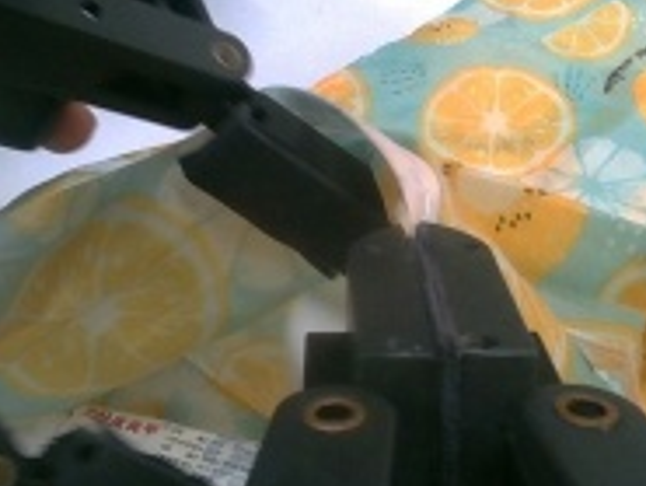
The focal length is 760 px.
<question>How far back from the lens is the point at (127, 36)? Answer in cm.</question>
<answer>9.7 centimetres or so.</answer>
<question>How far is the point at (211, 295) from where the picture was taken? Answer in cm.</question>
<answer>19.5 centimetres or so.</answer>
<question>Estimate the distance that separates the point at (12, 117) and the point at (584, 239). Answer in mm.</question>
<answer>Best guess: 153 millimetres.</answer>
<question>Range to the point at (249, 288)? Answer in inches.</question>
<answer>I'd say 7.6 inches.</answer>
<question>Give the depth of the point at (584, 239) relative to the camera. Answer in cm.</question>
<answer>About 21.6 centimetres.</answer>
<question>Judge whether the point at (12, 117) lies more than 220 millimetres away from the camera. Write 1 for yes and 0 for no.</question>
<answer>0</answer>
